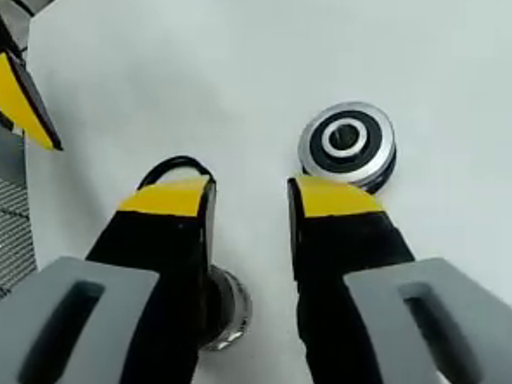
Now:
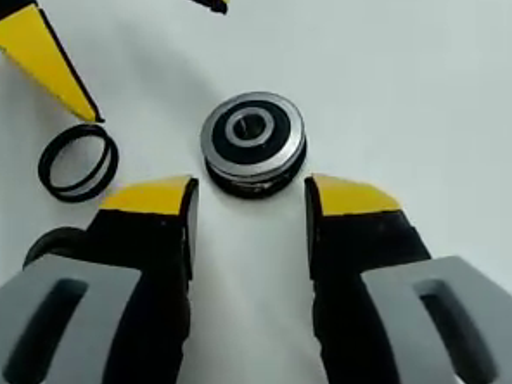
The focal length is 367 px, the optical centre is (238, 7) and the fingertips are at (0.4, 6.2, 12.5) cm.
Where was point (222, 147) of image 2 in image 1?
[320, 158]
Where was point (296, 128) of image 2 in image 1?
[387, 134]
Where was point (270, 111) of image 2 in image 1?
[361, 120]
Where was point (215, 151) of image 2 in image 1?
[313, 162]
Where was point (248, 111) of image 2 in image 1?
[341, 122]
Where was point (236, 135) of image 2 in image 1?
[332, 146]
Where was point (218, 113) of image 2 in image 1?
[313, 126]
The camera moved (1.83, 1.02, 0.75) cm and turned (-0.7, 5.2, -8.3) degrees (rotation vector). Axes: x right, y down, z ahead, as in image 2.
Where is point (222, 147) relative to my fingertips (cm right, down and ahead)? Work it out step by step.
Match in image 1: (320, 158)
Lens distortion: too large to triangulate
Estimated depth ≈ 13.6 cm
Right of the camera ≈ -0.6 cm
Down from the camera ≈ 5.5 cm
Offset = (right, down, depth) − fingertips = (-0.6, 5.5, 13.6) − (0.4, 6.2, 12.5) = (-1.0, -0.7, 1.1) cm
If I closed now, would that point be between the fingertips? maybe
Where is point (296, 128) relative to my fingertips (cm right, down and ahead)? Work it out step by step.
Match in image 1: (387, 134)
Lens distortion: too large to triangulate
Estimated depth ≈ 13.6 cm
Right of the camera ≈ 2.2 cm
Down from the camera ≈ 4.7 cm
Offset = (right, down, depth) − fingertips = (2.2, 4.7, 13.6) − (0.4, 6.2, 12.5) = (1.8, -1.5, 1.1) cm
If I closed now, would that point be between the fingertips? maybe
